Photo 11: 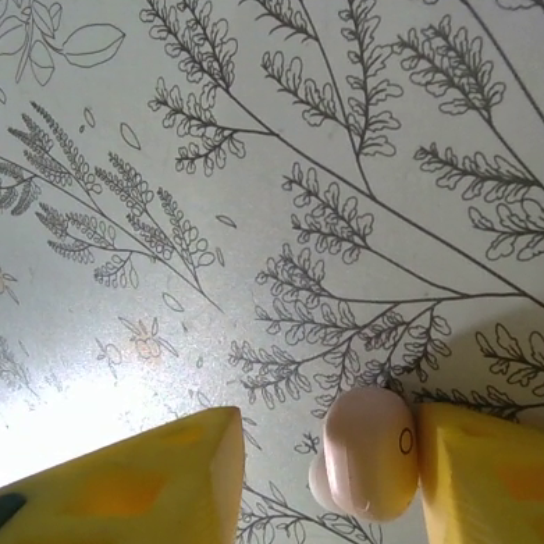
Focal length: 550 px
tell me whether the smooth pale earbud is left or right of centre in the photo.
Right
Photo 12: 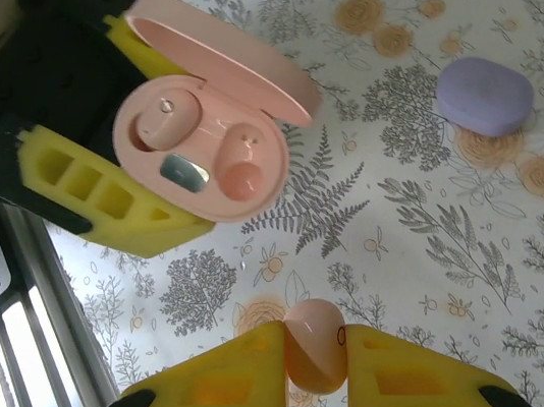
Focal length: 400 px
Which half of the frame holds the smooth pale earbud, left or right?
Left
